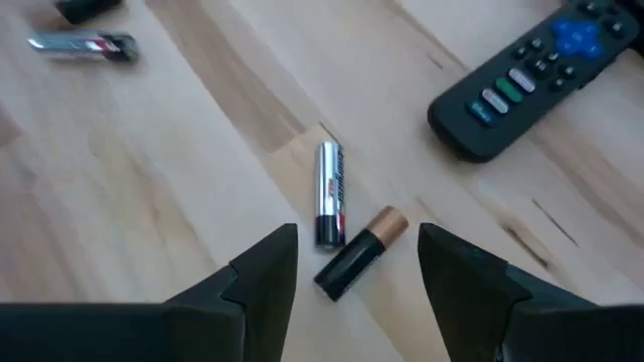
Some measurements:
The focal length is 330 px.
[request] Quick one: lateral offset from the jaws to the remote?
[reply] It's 9.3 cm right.
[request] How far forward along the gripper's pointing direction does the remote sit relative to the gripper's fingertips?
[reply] Looks like 7.9 cm.
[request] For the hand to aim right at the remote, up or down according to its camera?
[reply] Up, in the image.
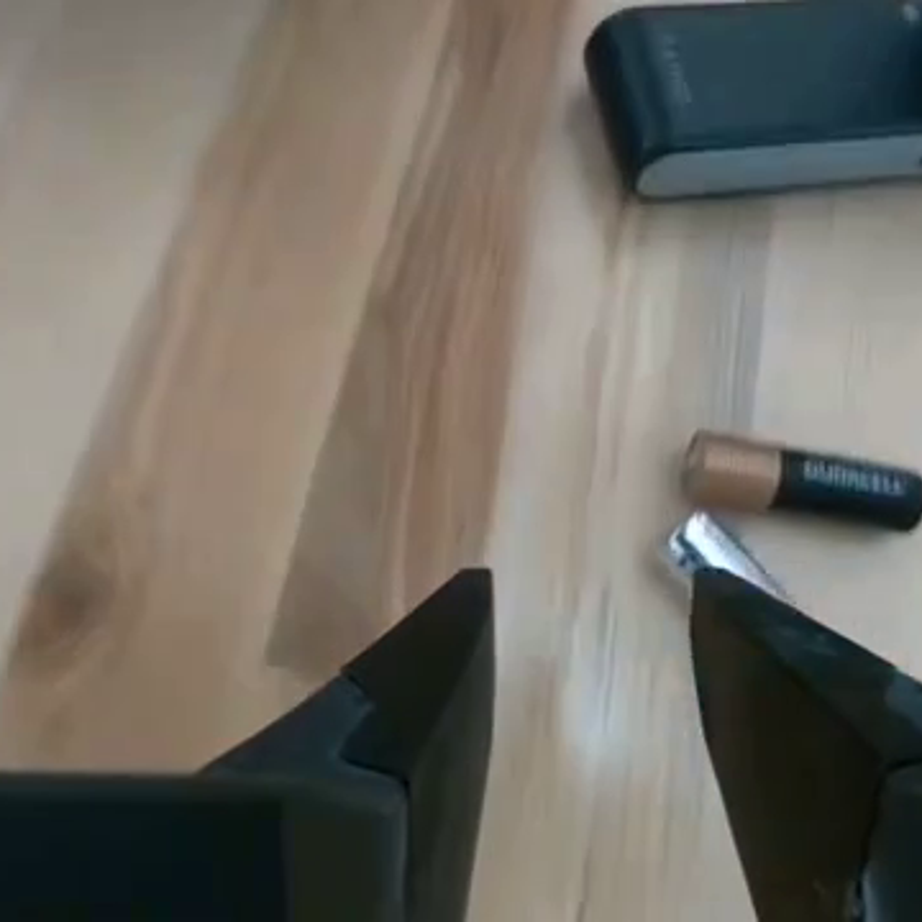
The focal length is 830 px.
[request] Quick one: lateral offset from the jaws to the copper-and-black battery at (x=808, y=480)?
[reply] It's 5.0 cm right.
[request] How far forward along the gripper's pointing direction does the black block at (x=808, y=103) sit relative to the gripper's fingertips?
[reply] Looks like 11.2 cm.
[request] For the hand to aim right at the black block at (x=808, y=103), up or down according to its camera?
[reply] Up, in the image.
